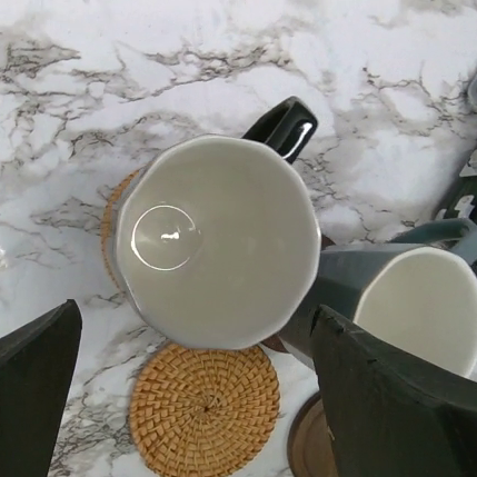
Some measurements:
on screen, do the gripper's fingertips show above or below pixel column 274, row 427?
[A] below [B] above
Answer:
[B]
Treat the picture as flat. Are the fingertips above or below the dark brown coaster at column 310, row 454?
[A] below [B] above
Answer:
[B]
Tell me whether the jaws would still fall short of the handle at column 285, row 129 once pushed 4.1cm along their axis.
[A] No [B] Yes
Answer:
[B]
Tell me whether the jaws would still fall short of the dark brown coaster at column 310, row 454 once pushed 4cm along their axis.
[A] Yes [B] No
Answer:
[B]
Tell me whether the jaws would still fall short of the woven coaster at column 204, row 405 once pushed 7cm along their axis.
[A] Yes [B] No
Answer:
[B]
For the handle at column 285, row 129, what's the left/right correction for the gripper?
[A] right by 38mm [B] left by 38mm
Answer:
[A]
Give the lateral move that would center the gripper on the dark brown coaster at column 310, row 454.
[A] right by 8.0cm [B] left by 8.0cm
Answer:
[A]
